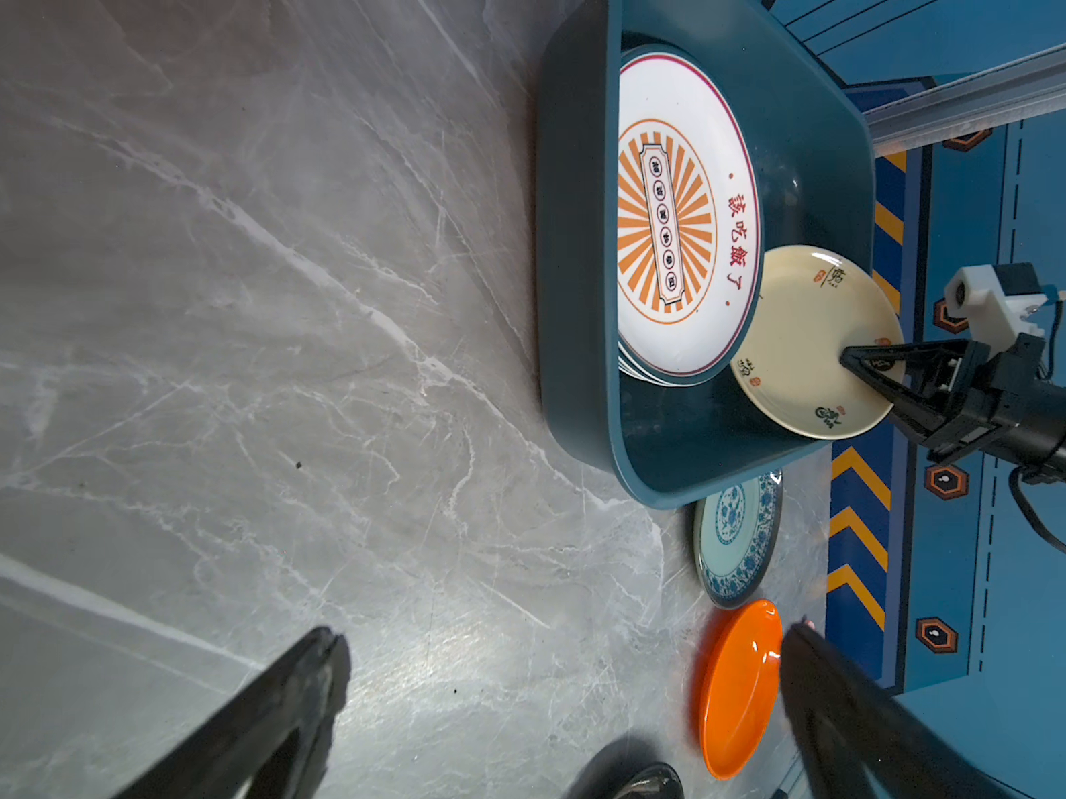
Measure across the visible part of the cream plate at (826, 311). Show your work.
Real span: about 14.8 cm
Edge pixels: (796, 432), (850, 261)
Apparent span = sqrt((850 - 796)^2 + (432 - 261)^2) = 179 px
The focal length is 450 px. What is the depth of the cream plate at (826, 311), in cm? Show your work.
Distance from the camera = focal length * real span / apparent span = 450 * 14.8 / 179 = 37.2 cm
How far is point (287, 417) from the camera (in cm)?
17.6
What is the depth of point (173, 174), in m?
0.15
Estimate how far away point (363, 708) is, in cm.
20.3
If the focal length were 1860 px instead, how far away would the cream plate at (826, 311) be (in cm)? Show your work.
Distance from the camera = focal length * real span / apparent span = 1860 * 14.8 / 179 = 153.8 cm
